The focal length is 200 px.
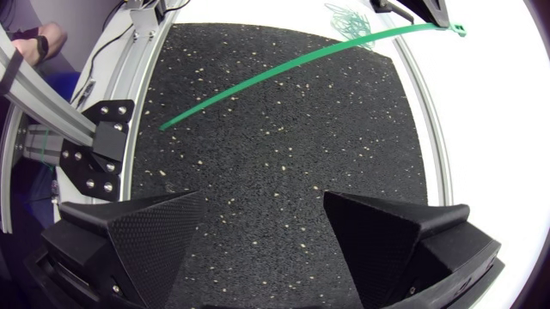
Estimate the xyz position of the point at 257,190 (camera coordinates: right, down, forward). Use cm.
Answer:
(-1.4, 6.6, 27.6)

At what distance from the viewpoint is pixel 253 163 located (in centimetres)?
28.7

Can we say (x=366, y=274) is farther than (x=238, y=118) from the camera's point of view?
No

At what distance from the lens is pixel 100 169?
0.666 ft

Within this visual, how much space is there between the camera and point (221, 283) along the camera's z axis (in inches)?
8.83

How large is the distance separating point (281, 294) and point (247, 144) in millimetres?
242

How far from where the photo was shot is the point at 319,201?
0.287 meters

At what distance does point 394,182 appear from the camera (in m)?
0.322

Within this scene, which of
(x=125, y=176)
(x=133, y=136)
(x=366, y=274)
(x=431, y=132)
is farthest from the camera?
(x=431, y=132)

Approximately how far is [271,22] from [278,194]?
0.387 m

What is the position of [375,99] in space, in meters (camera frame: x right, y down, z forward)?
(0.241, -0.102, 0.377)

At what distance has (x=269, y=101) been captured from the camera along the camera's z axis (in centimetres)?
32.2

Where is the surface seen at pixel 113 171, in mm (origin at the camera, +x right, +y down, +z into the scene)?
(-219, 38, 213)

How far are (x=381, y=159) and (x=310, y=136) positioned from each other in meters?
0.157

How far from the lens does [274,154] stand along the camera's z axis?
29.7cm

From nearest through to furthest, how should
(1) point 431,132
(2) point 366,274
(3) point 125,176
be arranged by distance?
(2) point 366,274 < (3) point 125,176 < (1) point 431,132

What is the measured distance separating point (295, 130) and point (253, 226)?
16.4 centimetres

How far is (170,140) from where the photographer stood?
0.274 m

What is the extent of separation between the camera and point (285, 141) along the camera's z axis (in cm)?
30.6

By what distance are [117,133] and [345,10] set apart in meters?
0.680

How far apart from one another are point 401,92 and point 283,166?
387mm

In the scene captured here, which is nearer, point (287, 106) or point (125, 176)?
point (125, 176)

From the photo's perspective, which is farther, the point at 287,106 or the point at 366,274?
the point at 287,106
